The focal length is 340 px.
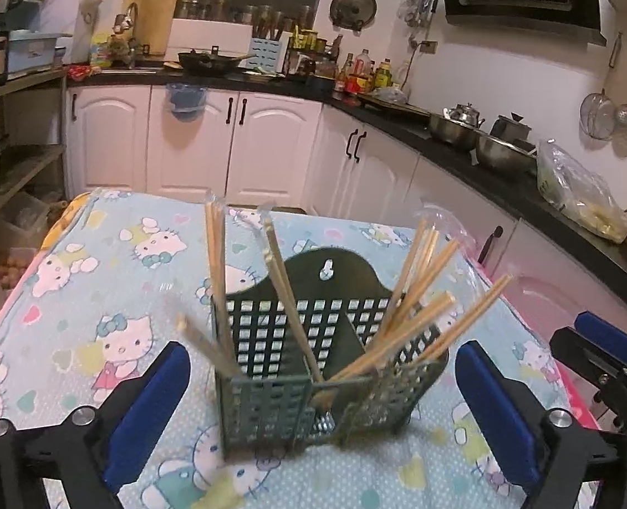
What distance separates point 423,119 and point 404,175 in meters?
0.401

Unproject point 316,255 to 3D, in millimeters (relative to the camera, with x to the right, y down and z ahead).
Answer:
(2, 1, 256)

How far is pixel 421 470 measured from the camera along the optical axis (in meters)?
0.261

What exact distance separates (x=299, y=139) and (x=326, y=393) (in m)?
1.542

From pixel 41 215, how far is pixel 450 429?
1400 mm

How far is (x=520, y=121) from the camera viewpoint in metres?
1.103

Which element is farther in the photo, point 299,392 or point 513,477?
point 299,392

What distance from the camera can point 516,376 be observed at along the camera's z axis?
1.280ft

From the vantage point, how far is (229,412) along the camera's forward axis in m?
0.217

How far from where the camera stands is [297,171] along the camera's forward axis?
1.717m

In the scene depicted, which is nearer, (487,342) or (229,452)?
(229,452)

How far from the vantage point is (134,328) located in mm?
339

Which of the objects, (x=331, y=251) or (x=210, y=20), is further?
(x=210, y=20)

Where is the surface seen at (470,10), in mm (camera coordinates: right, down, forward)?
(714, -1124, 1151)

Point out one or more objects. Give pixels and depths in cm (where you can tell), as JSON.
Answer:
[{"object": "dark green slotted utensil holder", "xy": [321, 378]}, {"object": "black counter", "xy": [570, 217], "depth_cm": 50.3}]

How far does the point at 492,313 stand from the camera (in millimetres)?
514

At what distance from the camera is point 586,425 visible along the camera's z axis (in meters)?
0.321

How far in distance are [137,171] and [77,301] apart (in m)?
1.325
